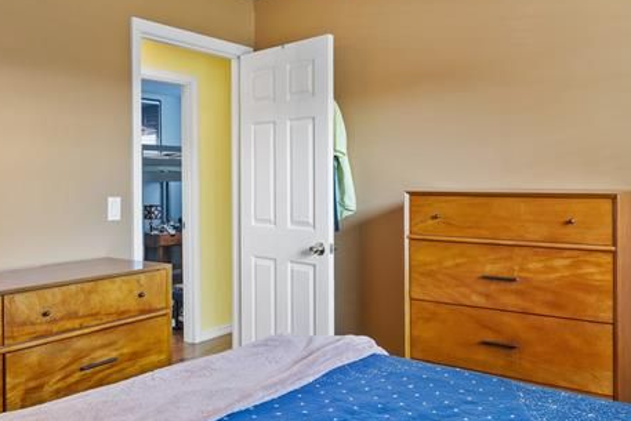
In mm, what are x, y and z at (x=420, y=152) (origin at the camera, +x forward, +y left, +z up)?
(3501, -590, 328)

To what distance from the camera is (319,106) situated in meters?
3.47

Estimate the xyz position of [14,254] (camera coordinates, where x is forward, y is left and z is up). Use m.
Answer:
(2.87, 1.34, -0.19)

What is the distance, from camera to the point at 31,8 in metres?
2.90

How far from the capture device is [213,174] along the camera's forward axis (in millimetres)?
5043

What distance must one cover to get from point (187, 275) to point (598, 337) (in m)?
3.24

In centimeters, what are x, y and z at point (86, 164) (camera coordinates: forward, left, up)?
(316, 113, 23)

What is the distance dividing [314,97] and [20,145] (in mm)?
1502

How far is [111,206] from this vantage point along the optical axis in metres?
3.27

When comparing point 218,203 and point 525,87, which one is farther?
point 218,203

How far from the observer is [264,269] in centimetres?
384

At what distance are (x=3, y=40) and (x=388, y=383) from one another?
7.33 ft

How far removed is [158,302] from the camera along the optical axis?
2837 millimetres

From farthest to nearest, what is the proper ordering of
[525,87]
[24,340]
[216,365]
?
[525,87] → [24,340] → [216,365]

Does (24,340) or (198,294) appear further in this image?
(198,294)

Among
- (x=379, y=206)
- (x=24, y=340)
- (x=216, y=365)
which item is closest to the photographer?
(x=216, y=365)

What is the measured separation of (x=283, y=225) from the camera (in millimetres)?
3710

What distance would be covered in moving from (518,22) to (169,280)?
2.11 metres

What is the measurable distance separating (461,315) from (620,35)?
58.2 inches

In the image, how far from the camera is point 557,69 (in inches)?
119

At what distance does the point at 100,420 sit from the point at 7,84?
73.7 inches

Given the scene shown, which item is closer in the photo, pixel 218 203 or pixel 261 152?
pixel 261 152

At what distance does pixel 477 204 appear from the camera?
2.80 m
